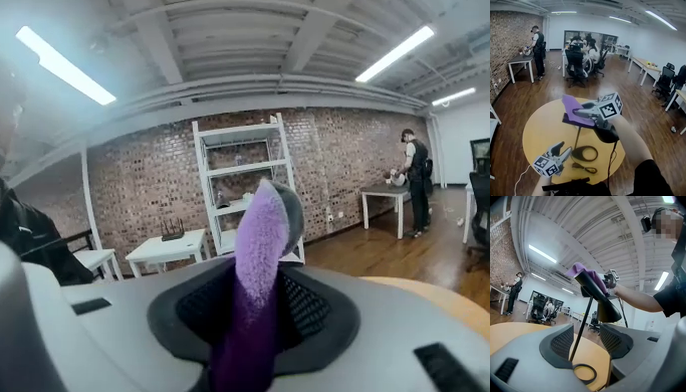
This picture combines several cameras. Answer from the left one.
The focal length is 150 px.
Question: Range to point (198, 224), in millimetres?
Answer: 2208 mm

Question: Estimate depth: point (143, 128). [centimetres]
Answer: 198.7 cm

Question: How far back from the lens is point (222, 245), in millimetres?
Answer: 1695 mm

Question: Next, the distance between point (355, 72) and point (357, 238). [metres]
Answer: 2.982 m

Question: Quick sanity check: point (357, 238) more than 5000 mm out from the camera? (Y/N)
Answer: N

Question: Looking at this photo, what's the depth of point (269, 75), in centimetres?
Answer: 159.0 cm

